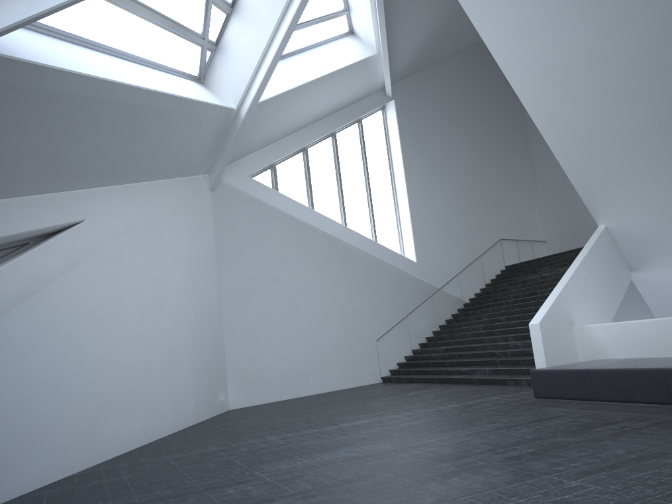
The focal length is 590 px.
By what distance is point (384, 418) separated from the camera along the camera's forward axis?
970 centimetres

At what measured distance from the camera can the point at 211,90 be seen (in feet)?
45.1

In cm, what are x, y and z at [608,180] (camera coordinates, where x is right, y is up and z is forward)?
(677, 178, 1463)

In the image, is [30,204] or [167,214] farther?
[167,214]

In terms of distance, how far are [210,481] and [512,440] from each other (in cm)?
342

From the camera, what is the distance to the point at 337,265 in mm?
17589

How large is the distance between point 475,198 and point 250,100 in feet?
39.3

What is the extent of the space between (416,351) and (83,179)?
12274mm

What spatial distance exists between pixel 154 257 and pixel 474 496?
8227 millimetres

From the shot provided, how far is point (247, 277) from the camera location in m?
15.5

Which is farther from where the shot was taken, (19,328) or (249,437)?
(249,437)

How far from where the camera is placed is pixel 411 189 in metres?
20.5

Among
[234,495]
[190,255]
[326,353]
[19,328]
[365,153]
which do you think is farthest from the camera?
[365,153]

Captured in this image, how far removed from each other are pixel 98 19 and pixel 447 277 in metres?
14.8

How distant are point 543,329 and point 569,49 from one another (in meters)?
5.65

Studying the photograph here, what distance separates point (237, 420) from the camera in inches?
472

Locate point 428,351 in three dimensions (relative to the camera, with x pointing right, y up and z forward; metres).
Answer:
(2.84, -3.06, 18.12)

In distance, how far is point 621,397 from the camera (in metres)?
7.70

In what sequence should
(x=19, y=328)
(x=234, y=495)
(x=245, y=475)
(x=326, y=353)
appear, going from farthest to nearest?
(x=326, y=353), (x=19, y=328), (x=245, y=475), (x=234, y=495)

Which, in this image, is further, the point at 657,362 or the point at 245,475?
the point at 657,362

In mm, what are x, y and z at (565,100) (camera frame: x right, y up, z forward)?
(5114, 3360, 13077)

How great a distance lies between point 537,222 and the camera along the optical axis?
83.6 feet

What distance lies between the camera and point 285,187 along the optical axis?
17.7 meters
